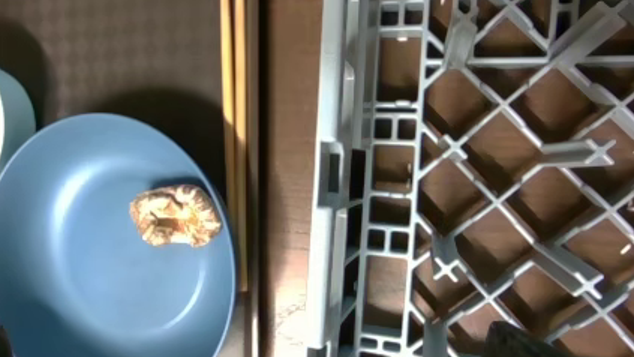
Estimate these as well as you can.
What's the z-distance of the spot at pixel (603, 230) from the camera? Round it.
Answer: about 29 cm
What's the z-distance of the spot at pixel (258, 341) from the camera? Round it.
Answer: about 33 cm
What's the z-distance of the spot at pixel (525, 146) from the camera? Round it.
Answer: about 30 cm
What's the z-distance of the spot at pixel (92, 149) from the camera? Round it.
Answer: about 33 cm
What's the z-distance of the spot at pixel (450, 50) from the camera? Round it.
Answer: about 25 cm
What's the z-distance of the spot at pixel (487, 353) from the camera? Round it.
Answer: about 9 cm
